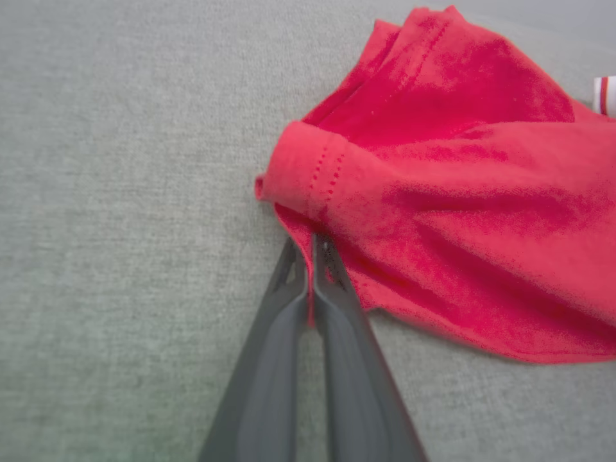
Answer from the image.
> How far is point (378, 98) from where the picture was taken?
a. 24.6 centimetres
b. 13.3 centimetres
b
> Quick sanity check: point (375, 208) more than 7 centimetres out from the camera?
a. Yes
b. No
a
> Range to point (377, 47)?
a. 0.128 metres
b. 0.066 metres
a
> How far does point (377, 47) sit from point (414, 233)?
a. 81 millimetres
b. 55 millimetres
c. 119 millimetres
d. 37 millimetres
a
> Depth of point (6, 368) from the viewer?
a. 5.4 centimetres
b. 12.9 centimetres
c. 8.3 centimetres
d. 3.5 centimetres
c
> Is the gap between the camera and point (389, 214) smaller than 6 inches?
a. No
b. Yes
b
